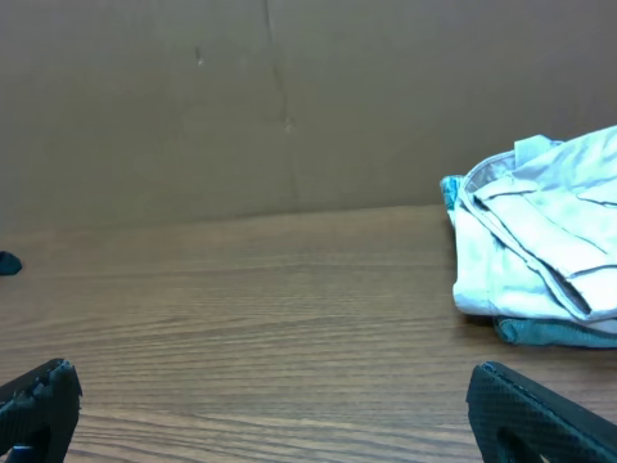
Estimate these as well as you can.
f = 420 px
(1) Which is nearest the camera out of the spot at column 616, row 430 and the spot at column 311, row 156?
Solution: The spot at column 616, row 430.
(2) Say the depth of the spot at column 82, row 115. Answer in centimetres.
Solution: 59.3 cm.
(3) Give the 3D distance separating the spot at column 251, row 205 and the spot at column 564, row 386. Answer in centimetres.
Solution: 46.4 cm.
